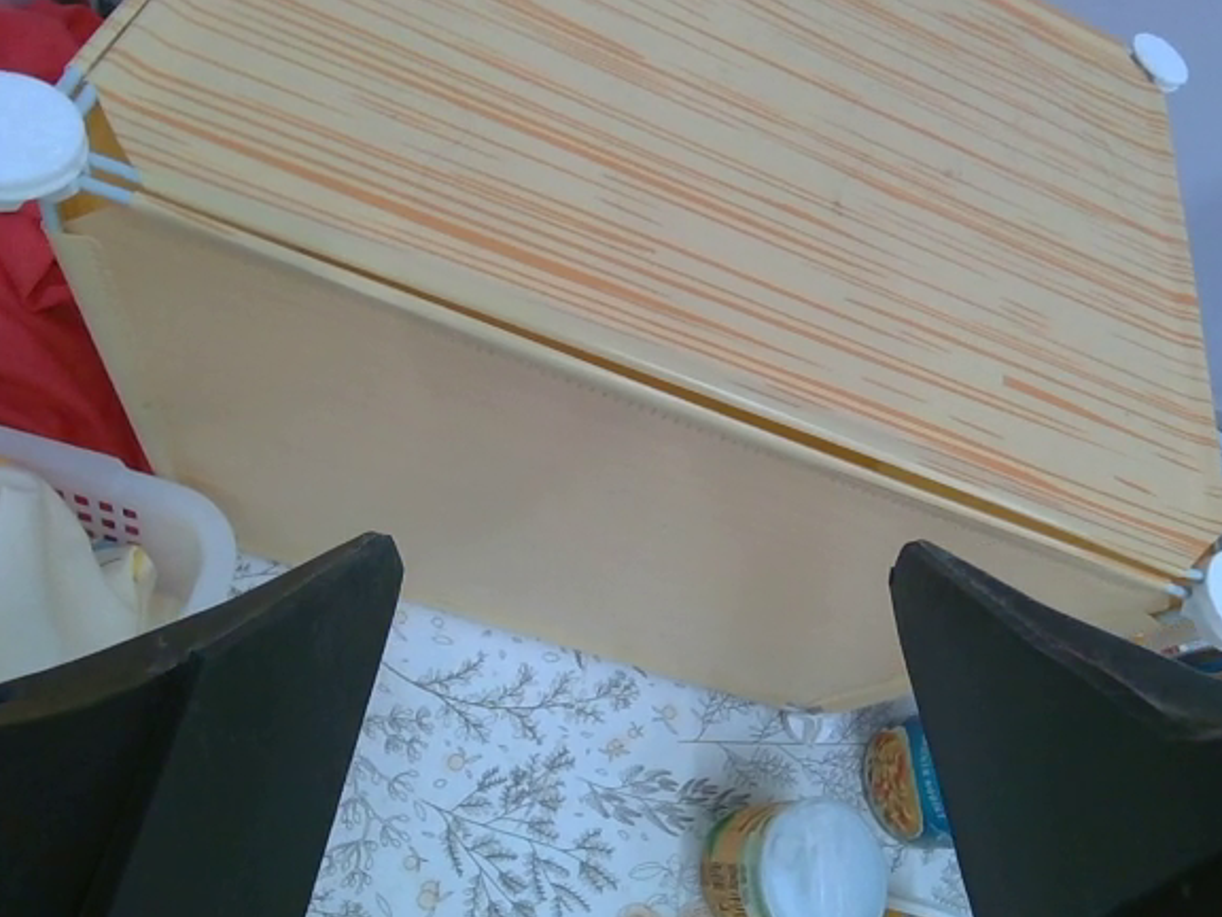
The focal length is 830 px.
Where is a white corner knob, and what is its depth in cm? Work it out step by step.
Position in the image: (1157, 58)
Edges: (1139, 34), (1180, 85)
Size in the image = sqrt((1180 - 1139)^2 + (85 - 34)^2) = 65 px
Physical size: about 3.5 cm
Depth = focal length * physical size / size in the image = 830 * 3.5 / 65 = 44.7 cm
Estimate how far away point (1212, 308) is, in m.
0.764
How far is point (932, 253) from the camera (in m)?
0.313
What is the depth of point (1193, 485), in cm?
30.5
